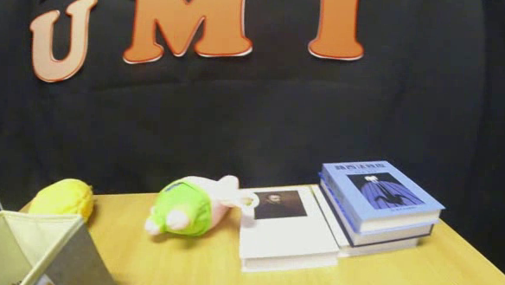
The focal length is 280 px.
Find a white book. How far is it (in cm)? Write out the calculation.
Pixel: (286, 240)
Endpoints: (239, 231), (328, 226)
Apparent size = √((328 − 239)² + (231 − 226)²) = 89 px
Real size ≈ 16.1 cm
Distance = focal length × real size / apparent size = 280 × 16.1 / 89 = 50.7 cm
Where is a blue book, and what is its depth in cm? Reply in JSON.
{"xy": [386, 203], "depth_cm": 45.5}
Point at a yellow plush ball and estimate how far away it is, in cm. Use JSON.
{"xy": [63, 198], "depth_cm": 46.2}
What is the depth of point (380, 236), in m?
0.455
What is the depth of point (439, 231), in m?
0.525
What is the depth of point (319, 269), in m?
0.440
